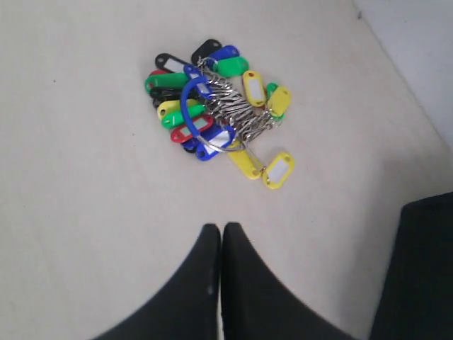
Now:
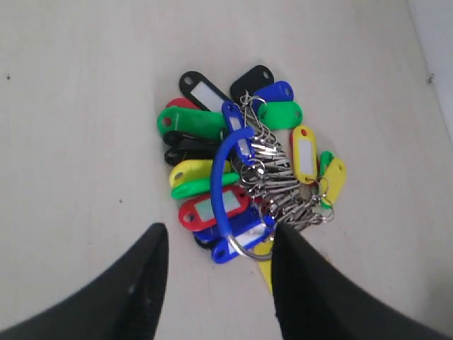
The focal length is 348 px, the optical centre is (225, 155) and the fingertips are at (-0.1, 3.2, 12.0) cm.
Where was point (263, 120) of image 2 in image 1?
[218, 72]
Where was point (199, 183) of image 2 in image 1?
[177, 114]
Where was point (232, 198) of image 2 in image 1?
[202, 121]
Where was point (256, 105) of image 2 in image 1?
[210, 63]
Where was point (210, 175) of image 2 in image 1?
[180, 106]
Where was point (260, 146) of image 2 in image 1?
[217, 87]
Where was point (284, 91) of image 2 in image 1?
[231, 51]
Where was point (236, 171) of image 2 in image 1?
[202, 105]
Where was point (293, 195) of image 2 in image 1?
[247, 113]
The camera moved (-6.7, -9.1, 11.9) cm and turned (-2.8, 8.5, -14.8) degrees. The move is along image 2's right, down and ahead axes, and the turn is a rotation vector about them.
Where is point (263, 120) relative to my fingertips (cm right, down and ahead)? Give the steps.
In image 1: (218, 72)
Lens distortion: small
Corrected for the turn = (218, 72) rotated by (2.8, -8.5, 14.8) degrees = (190, 47)
Disparity in x = 190 - 263 = -73 px
Pixels from centre = 190 - 225 = -35 px
Depth = (focal length * move right - pixels from centre * move ahead) / disparity = (348 * (-6.7) - (-35) * 11.9) / (-73) = (-2331.6 - (-416.5)) / (-73) = -1915.1 / (-73) = 26.2 cm
Right of the camera = (x - centre x) * depth / focal length = (263 - 225) * 26.2 / 348 = 2.9 cm
Down from the camera = (y - centre y) * depth / focal length = (120 - 155) * 26.2 / 348 = -2.6 cm
Offset = (right, down, depth) - fingertips = (2.9, -2.6, 26.2) - (-0.1, 3.2, 12.0) = (3.0, -5.8, 14.2) cm
Would the fingertips close on that exact spot? no
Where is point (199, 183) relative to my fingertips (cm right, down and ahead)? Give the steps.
In image 1: (177, 114)
Lens distortion: small
Corrected for the turn = (177, 114) rotated by (2.8, -8.5, 14.8) degrees = (138, 77)
Disparity in y = 77 - 183 = -106 px
Pixels from centre = 77 - 155 = -78 px
Depth = (focal length * move down - pixels from centre * move ahead) / disparity = (348 * (-9.1) - (-78) * 11.9) / (-106) = (-3166.8 - (-928.2)) / (-106) = -2238.6 / (-106) = 21.1 cm
Right of the camera = (x - centre x) * depth / focal length = (199 - 225) * 21.1 / 348 = -1.6 cm
Down from the camera = (y - centre y) * depth / focal length = (183 - 155) * 21.1 / 348 = 1.7 cm
Offset = (right, down, depth) - fingertips = (-1.6, 1.7, 21.1) - (-0.1, 3.2, 12.0) = (-1.5, -1.5, 9.1) cm
Would the fingertips close on that exact spot? no
